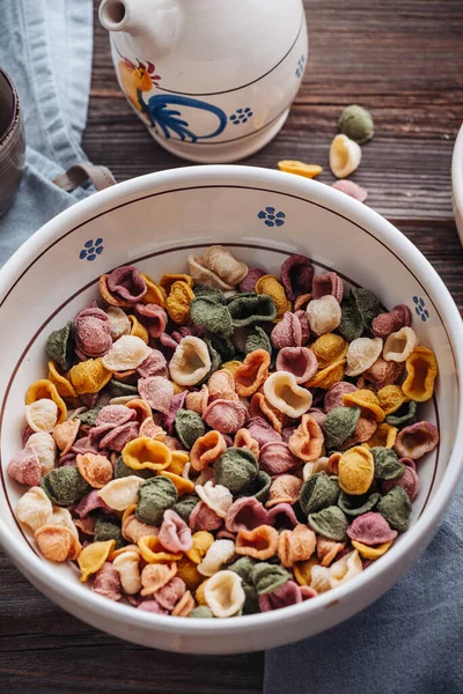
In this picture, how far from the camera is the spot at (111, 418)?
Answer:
63 cm
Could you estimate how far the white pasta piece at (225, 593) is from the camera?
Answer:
59 cm
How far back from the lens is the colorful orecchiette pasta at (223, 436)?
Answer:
63 cm
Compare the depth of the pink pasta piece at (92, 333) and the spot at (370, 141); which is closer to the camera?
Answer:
the pink pasta piece at (92, 333)
